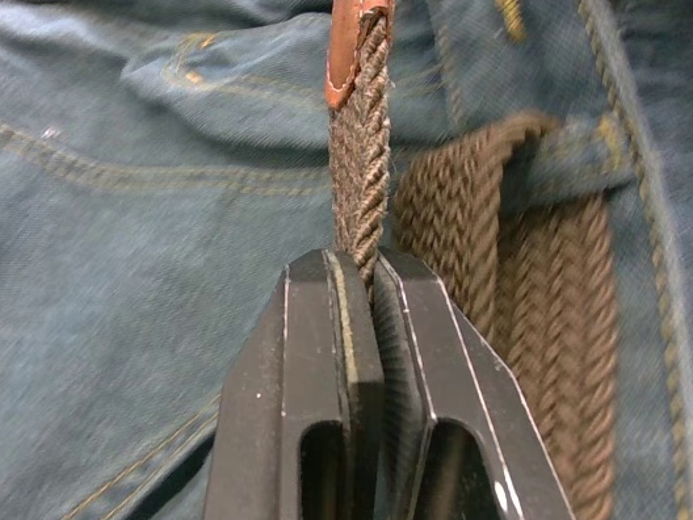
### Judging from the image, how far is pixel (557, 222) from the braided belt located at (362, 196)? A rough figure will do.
Straight line: 65mm.

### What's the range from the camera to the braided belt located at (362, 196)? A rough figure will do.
Maybe 82mm.

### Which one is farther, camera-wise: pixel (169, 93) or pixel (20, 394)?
The farther one is pixel (169, 93).

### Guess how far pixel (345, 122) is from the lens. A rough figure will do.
95mm.

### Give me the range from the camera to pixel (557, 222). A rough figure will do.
About 126mm.

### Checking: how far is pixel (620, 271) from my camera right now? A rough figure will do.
It's about 117mm away.

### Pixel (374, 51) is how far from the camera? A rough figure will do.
84mm from the camera.

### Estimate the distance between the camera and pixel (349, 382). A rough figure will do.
It's about 61mm away.

